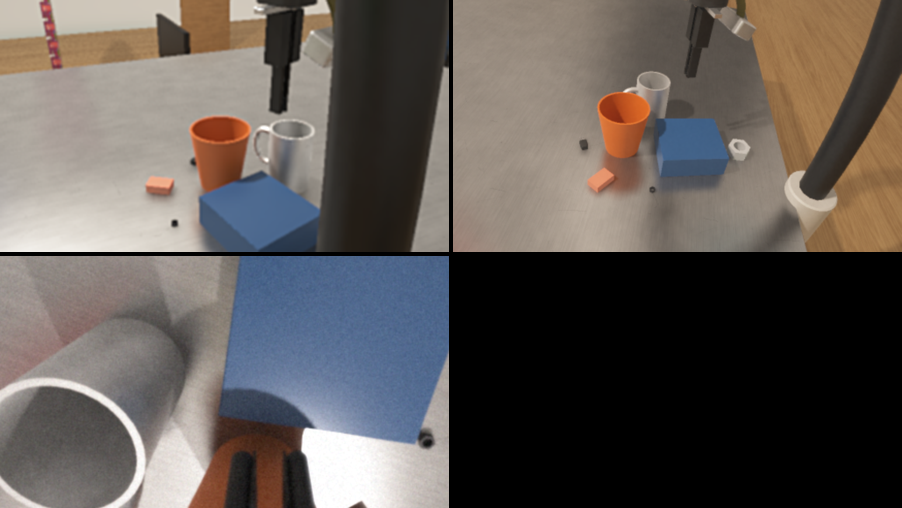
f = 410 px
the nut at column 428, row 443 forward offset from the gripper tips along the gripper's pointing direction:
15.8 cm.
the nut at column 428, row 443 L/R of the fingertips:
Right.
